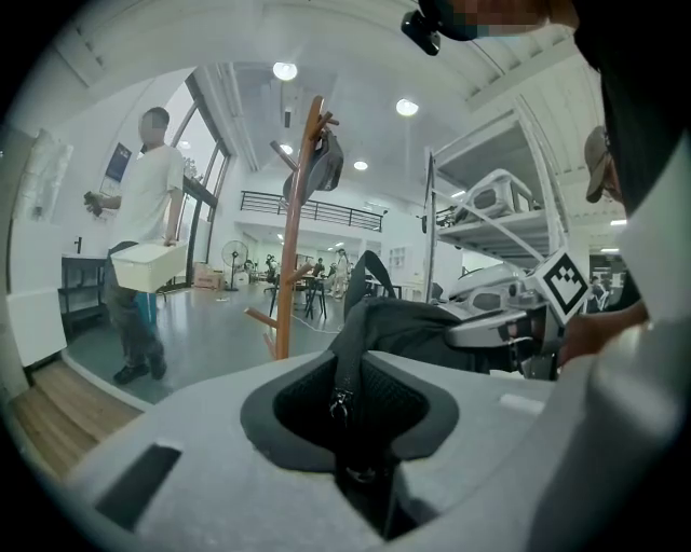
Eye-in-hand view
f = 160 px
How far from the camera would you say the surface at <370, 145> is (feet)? 15.0
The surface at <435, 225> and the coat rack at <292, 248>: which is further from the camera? surface at <435, 225>
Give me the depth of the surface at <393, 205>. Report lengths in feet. 22.5
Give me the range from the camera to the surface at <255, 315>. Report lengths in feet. 1.0
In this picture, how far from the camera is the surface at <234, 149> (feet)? 13.1
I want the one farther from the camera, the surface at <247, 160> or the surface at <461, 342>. surface at <247, 160>
